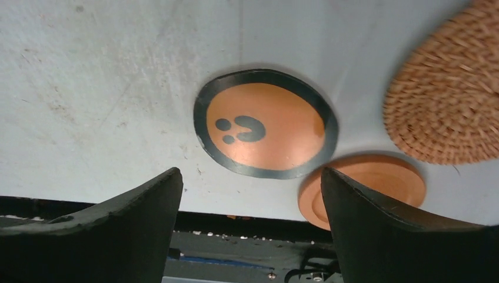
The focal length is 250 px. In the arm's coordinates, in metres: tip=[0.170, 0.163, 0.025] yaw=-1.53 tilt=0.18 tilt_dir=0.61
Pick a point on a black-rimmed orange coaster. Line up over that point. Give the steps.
Black-rimmed orange coaster: at (265, 124)
Where the gripper would land: (254, 146)
Offset right in the picture ≈ 0.007 m
Offset up in the picture ≈ 0.019 m
Picture right, in the arm's axes = (cos(yaw), sin(yaw)) = (cos(-1.53), sin(-1.53)) = (0.041, -0.999)
Picture up, in the arm's axes = (-sin(yaw), cos(yaw)) = (0.999, 0.041)
Move = offset right · picture right + offset up · picture up = 0.007 · (0.041, -0.999) + 0.019 · (0.999, 0.041) = (0.019, -0.006) m
New position = tip + move = (0.170, 0.163) + (0.019, -0.006) = (0.189, 0.157) m
Distance to move = √(0.019² + (-0.006)²) = 0.01992 m
Lined up already (within 0.02 m)? 0.01992 < 0.02, so yes
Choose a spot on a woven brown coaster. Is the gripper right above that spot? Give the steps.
Woven brown coaster: at (441, 111)
Where the gripper would land: (254, 146)
Offset right in the picture ≈ 0.101 m
Offset up in the picture ≈ 0.035 m
Picture right, in the arm's axes = (cos(yaw), sin(yaw)) = (cos(-1.53), sin(-1.53)) = (0.041, -0.999)
Picture up, in the arm's axes = (-sin(yaw), cos(yaw)) = (0.999, 0.041)
Move = offset right · picture right + offset up · picture up = 0.101 · (0.041, -0.999) + 0.035 · (0.999, 0.041) = (0.039, -0.099) m
New position = tip + move = (0.170, 0.163) + (0.039, -0.099) = (0.209, 0.064) m
Distance to move = √(0.039² + (-0.099)²) = 0.106 m
Lined up (within 0.02 m)? 0.106 ≥ 0.02, so no
